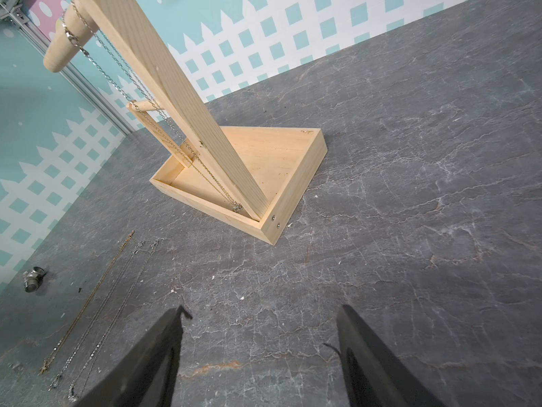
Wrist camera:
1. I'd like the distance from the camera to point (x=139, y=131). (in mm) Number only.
772
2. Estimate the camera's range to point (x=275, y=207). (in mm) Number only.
256
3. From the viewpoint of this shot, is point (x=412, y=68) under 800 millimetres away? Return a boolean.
True
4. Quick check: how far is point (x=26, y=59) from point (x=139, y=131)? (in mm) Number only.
329
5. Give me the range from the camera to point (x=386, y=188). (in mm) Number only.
256
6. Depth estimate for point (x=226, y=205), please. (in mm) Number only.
347
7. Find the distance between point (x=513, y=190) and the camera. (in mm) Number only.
207
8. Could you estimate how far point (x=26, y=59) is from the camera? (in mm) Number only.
603
